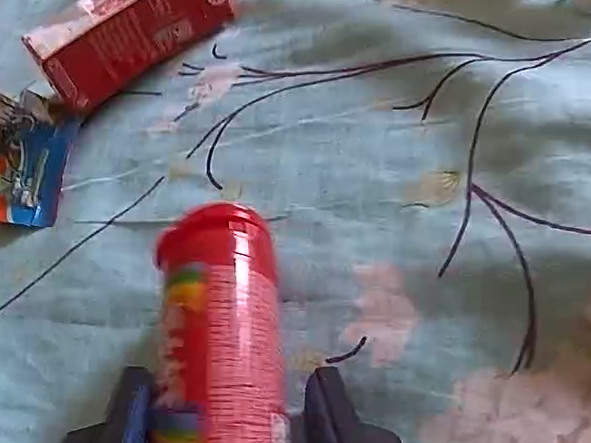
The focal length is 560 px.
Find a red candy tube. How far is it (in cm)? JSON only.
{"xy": [219, 420], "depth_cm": 9.8}
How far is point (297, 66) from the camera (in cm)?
19.9
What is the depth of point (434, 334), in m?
0.121
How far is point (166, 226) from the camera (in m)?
0.175
